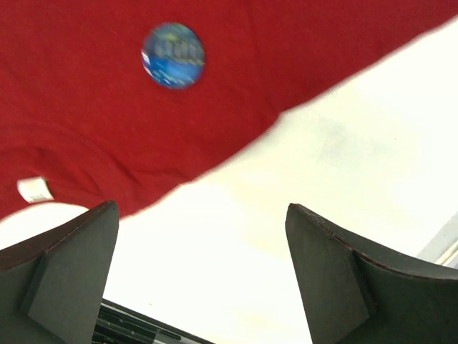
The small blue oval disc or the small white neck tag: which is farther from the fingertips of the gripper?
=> small white neck tag
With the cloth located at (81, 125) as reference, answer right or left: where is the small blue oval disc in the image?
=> right
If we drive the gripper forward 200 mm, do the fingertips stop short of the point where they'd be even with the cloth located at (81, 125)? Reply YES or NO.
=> NO
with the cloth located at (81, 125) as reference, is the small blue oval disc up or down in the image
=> up
